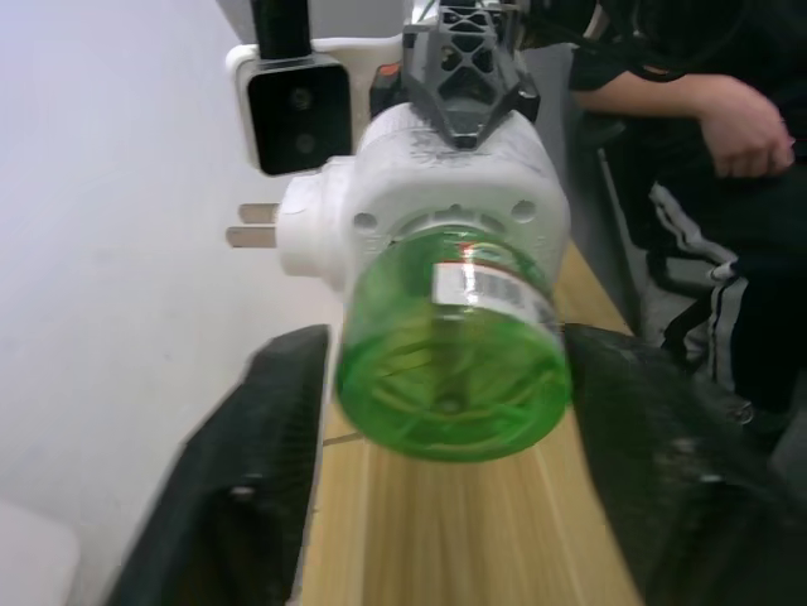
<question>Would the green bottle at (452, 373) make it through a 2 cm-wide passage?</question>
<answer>no</answer>
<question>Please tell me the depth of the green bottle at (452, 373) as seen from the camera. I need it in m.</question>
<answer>0.085 m</answer>
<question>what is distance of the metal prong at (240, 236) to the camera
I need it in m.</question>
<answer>0.144 m</answer>
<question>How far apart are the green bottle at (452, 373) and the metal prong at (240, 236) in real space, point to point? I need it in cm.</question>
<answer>8.7 cm</answer>
